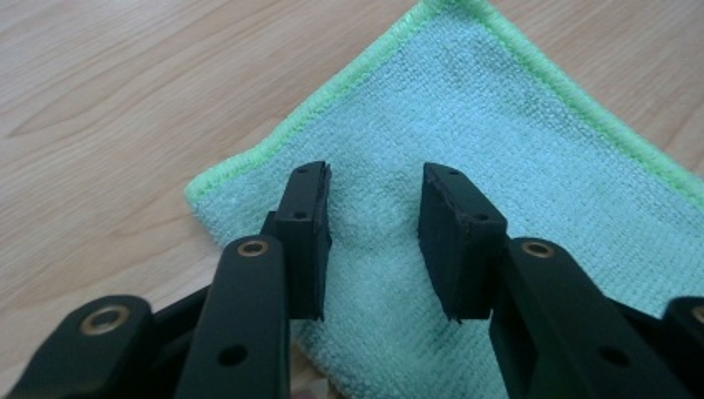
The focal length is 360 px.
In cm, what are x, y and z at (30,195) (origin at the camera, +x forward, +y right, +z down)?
(11.3, -10.1, -0.1)

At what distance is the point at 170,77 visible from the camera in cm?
13.1

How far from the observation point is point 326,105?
11.4 cm

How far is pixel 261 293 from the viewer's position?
0.198 ft

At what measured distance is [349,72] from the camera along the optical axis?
0.118m

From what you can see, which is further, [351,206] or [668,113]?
[668,113]

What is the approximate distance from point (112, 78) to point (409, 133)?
11.0 centimetres

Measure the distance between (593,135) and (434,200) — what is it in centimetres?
6.6

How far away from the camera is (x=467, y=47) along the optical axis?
0.126 metres

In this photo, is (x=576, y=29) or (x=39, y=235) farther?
(x=576, y=29)

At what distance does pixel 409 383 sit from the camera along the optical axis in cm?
8.4

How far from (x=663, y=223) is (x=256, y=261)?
11.3 cm

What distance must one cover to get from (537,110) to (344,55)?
7.1 centimetres

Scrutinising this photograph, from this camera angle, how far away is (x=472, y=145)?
0.111 metres

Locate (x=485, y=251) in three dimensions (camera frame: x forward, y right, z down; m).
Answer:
(0.073, 0.027, 0.011)

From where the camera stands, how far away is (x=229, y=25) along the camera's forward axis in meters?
0.141

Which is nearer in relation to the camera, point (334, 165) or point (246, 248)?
point (246, 248)

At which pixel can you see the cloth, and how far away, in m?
(517, 125), 0.115 m
